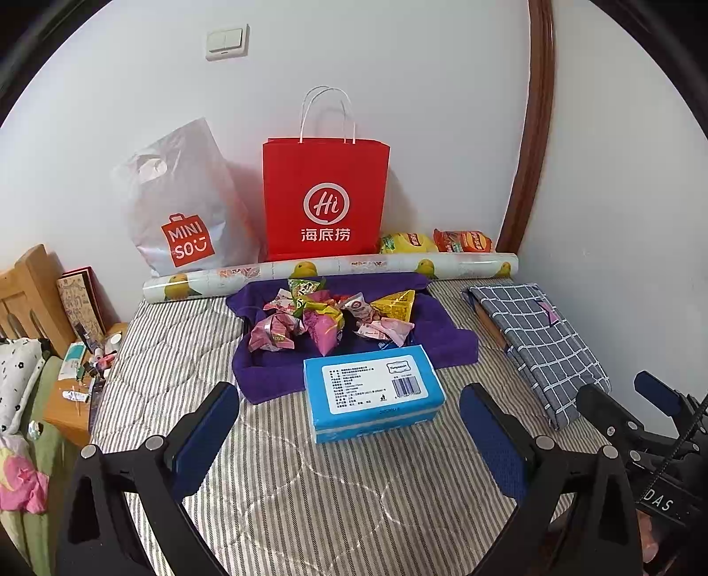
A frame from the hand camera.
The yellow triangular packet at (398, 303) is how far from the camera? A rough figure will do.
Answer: 17 in.
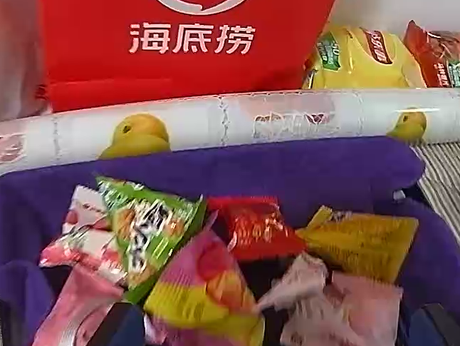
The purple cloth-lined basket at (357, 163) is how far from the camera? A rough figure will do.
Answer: 15 in.
